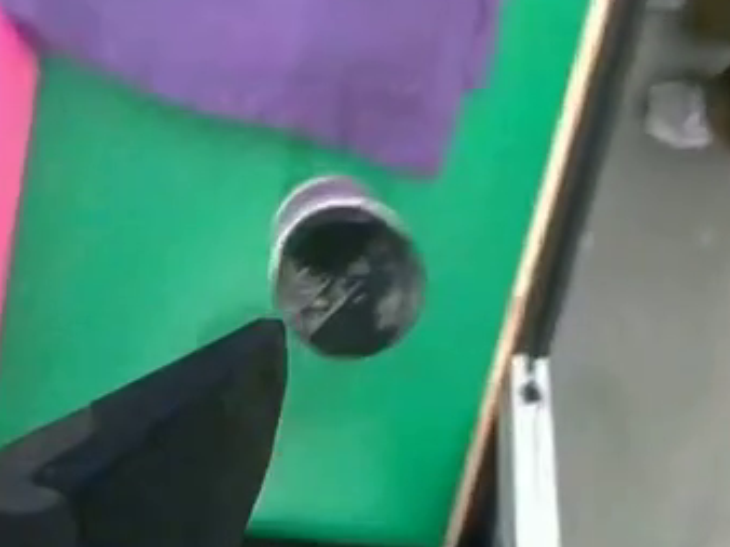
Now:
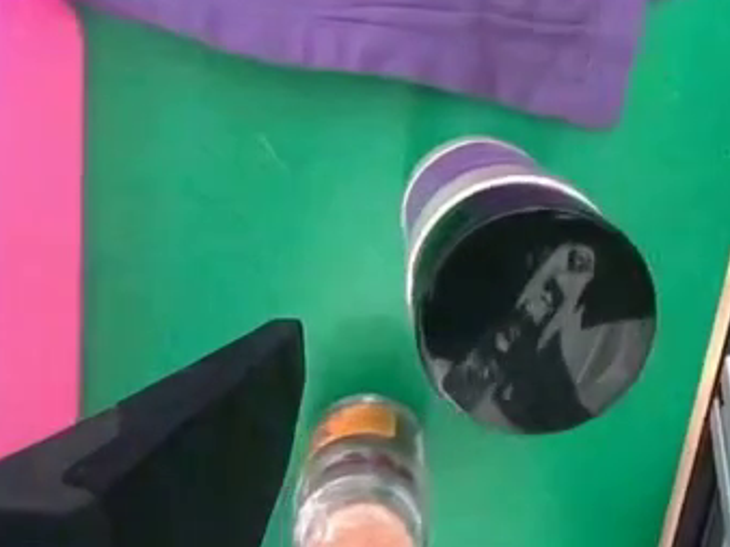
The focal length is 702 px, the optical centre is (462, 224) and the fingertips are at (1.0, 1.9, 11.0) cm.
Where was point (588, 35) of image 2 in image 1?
[421, 111]
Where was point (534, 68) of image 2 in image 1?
[382, 129]
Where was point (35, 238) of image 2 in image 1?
out of view
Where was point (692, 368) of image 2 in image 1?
[481, 367]
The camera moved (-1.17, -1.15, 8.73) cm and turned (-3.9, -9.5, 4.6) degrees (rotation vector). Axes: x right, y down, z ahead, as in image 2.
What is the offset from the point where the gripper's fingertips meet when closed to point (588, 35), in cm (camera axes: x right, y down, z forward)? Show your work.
Same point in image 1: (421, 111)
Lens distortion: small
With the camera's turn undone = (421, 111) rotated by (3.9, 9.5, -4.6) degrees = (527, 60)
Disparity in x = 527 − 588 = -61 px
Pixels from centre = 527 − 462 = 65 px
Depth = (focal length × move right − pixels from centre × move ahead) / disparity = (702 × (-1.17) − 65 × 8.73) / (-61) = (-821.34 − 567.45) / (-61) = -1388.79 / (-61) = 22.8 cm
Right of the camera = (x − centre x) × depth / focal length = (588 − 462) × 22.8 / 702 = 4.1 cm
Down from the camera = (y − centre y) × depth / focal length = (35 − 224) × 22.8 / 702 = -6.1 cm
From the fingertips = (right, down, depth) − fingertips = (4.1, -6.1, 22.8) − (1.0, 1.9, 11.0) = (3.1, -8.0, 11.8) cm
Between the fingers? no
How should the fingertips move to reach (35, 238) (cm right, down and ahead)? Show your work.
Same point in image 1: out of view, so can't triangulate
Depth by eye ≈ 18.3 cm
Right of the camera = (x − centre x) × depth / focal length = (35 − 462) × 18.3 / 702 = -11.1 cm
Down from the camera = (y − centre y) × depth / focal length = (238 − 224) × 18.3 / 702 = 0.4 cm
From the fingertips = (right, down, depth) − fingertips = (-11.1, 0.4, 18.3) − (1.0, 1.9, 11.0) = (-12.1, -1.5, 7.3) cm
Between the fingers? no
